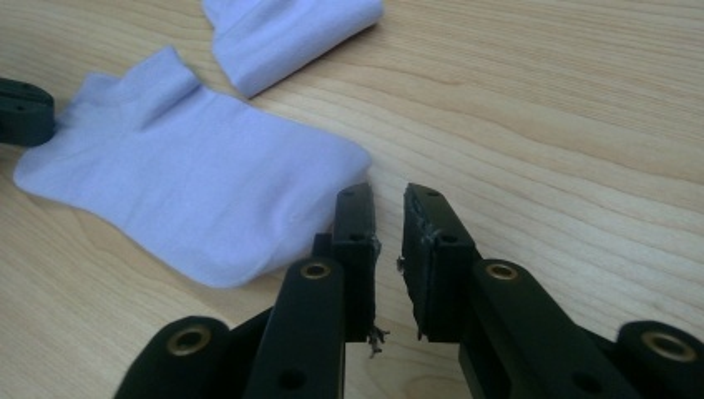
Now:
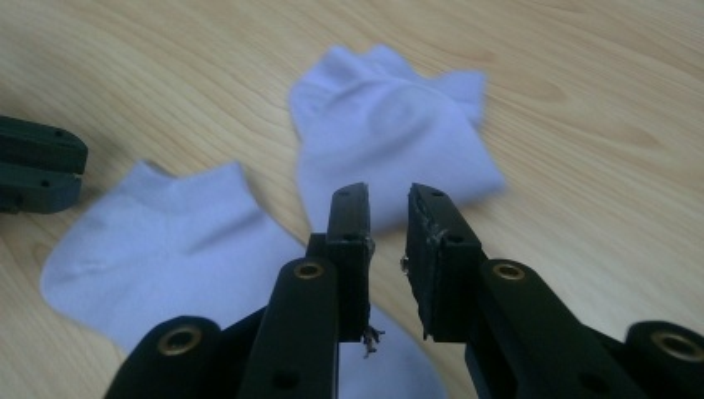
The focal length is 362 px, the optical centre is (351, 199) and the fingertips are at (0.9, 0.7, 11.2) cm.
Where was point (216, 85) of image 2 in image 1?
[141, 15]
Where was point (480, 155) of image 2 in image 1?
out of view
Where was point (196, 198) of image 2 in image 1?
[141, 83]
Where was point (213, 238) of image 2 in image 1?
[160, 111]
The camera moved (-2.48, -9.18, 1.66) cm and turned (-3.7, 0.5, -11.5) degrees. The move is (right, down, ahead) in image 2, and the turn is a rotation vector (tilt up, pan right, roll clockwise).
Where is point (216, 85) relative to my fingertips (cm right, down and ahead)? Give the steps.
Same point in image 1: (141, 15)
Lens distortion: small
Without the rotation = (141, 15) rotated by (3.7, -0.5, 11.5) degrees = (173, -57)
Shift in y = -57 − 85 = -142 px
Pixels from centre = -57 − 199 = -256 px
Depth = (focal length × move down − pixels from centre × move ahead) ÷ shift = (362 × (-9.18) − (-256) × 1.66) ÷ (-142) = (-3323.16 − (-424.96)) ÷ (-142) = -2898.2 ÷ (-142) = 20.4 cm
Right of the camera = (x − centre x) × depth ÷ focal length = (216 − 351) × 20.4 ÷ 362 = -7.6 cm
Down from the camera = (y − centre y) × depth ÷ focal length = (85 − 199) × 20.4 ÷ 362 = -6.4 cm
From the fingertips = (right, down, depth) − fingertips = (-7.6, -6.4, 20.4) − (0.9, 0.7, 11.2) = (-8.5, -7.1, 9.2) cm
Would the fingertips close on that exact spot? no
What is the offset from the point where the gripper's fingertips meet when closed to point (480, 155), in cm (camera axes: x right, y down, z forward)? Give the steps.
Same point in image 1: out of view, so can't triangulate
Estimated depth ≈ 15.7 cm
Right of the camera = (x − centre x) × depth ÷ focal length = (480 − 351) × 15.7 ÷ 362 = 5.6 cm
Down from the camera = (y − centre y) × depth ÷ focal length = (155 − 199) × 15.7 ÷ 362 = -1.9 cm
From the fingertips = (right, down, depth) − fingertips = (5.6, -1.9, 15.7) − (0.9, 0.7, 11.2) = (4.7, -2.6, 4.5) cm
Would the fingertips close on that exact spot? no
